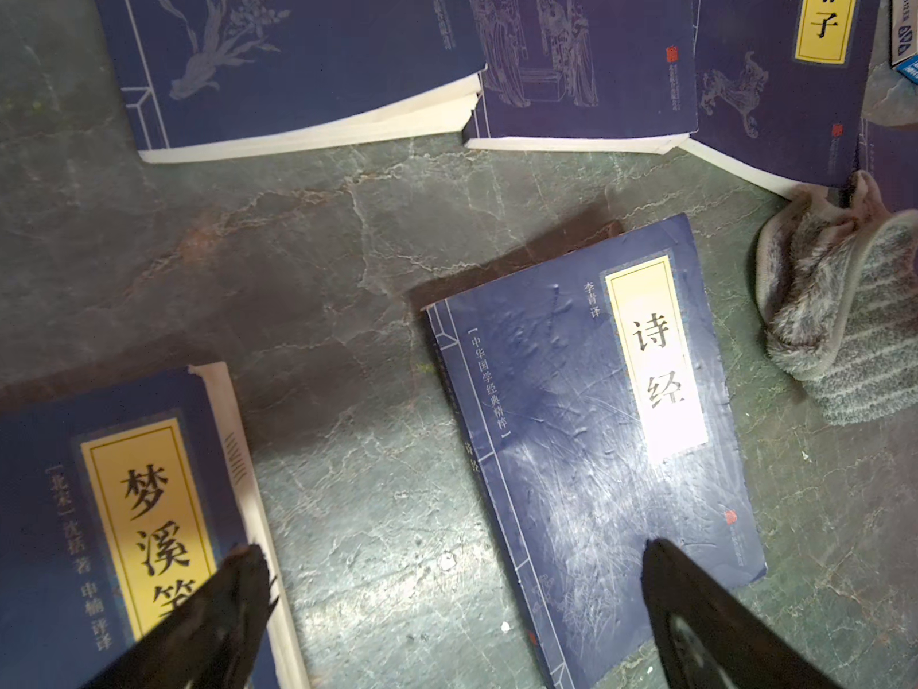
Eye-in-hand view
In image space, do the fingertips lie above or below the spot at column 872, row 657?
Above
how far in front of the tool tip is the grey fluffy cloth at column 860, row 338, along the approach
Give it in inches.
5.6 in
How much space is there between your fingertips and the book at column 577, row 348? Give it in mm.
121 mm
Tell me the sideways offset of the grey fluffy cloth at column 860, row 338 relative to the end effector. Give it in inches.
Right 9.4 in
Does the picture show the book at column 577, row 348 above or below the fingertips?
Above
